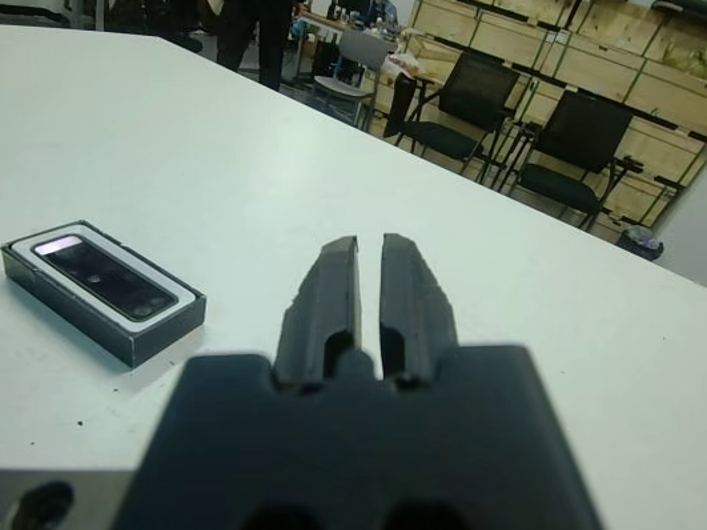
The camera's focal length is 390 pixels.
length (the box): 11.0 centimetres.
grip width for the box: 5.5 centimetres.
